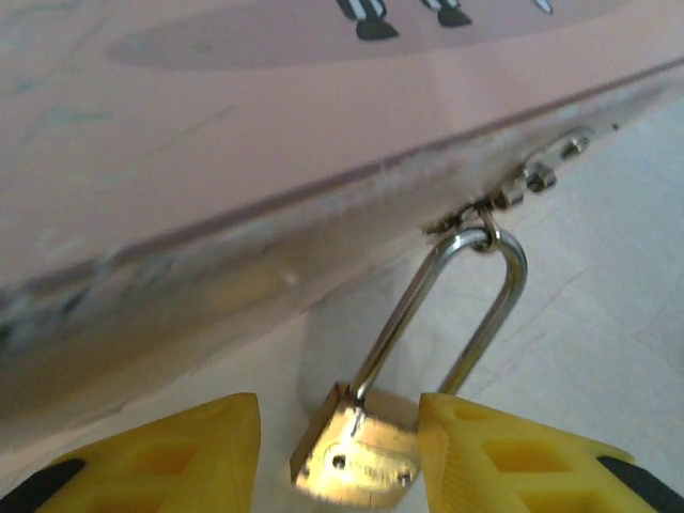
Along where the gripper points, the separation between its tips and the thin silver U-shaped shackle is 0.8 cm.
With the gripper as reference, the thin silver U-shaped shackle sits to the right.
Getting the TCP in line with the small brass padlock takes 0.4 cm to the right and 0.9 cm down.
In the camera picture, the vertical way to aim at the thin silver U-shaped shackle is up.
